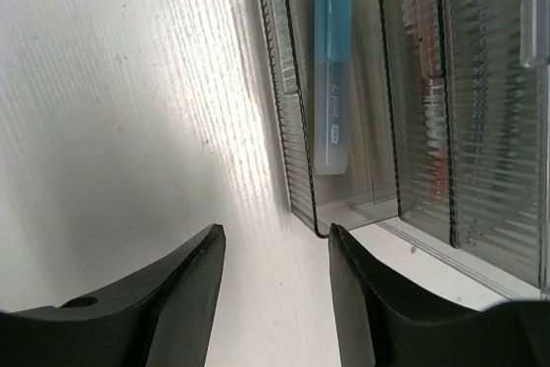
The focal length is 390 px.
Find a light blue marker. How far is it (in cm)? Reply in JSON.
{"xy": [332, 78], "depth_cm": 24.6}
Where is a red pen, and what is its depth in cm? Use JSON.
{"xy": [434, 131], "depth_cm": 18.3}
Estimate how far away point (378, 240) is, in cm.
30.4
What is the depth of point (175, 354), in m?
0.090
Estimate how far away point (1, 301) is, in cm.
23.4
